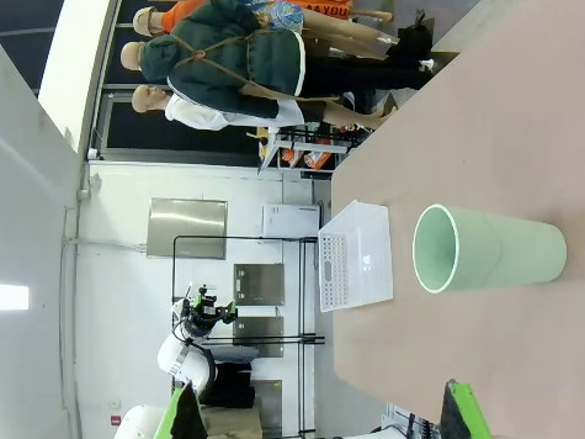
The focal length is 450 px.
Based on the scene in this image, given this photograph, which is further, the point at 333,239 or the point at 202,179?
the point at 202,179

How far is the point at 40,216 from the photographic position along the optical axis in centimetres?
314.0

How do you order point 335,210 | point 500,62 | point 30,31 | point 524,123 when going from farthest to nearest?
point 30,31 > point 335,210 > point 500,62 > point 524,123

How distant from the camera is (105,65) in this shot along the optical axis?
13.797 feet

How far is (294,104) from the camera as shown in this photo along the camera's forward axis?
2.386m

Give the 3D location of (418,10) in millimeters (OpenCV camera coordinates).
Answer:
(748, -1297, 2475)

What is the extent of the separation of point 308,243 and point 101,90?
2632 millimetres

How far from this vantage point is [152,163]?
426.4 cm

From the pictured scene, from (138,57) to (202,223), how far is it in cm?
242.5

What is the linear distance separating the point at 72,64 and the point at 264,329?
10.382 ft

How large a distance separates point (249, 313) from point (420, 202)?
3.500m

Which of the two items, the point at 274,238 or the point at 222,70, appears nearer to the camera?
the point at 222,70

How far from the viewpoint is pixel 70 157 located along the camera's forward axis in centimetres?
366.8

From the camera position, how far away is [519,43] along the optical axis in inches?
19.94

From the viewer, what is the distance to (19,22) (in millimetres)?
3629

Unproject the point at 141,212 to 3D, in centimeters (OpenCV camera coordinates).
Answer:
(-146.1, -8.1, 415.4)

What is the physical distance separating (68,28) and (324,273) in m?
4.138

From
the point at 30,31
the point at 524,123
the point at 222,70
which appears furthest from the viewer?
the point at 30,31

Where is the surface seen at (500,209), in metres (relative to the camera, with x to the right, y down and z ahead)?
(0.275, -0.018, 0.549)

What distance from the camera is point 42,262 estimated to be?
3.210m

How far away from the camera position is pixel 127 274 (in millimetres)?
4009

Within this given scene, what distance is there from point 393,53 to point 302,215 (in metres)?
2.124

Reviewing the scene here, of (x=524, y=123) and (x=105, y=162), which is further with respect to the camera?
(x=105, y=162)
